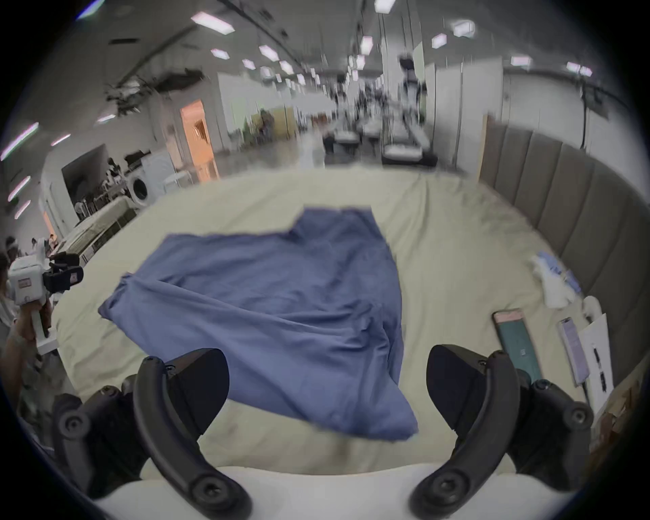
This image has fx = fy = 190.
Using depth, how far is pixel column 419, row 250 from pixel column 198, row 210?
79.6cm
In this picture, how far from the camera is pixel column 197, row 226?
54.0cm
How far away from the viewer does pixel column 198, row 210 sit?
66.5cm
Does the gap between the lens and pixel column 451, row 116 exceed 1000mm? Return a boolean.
true
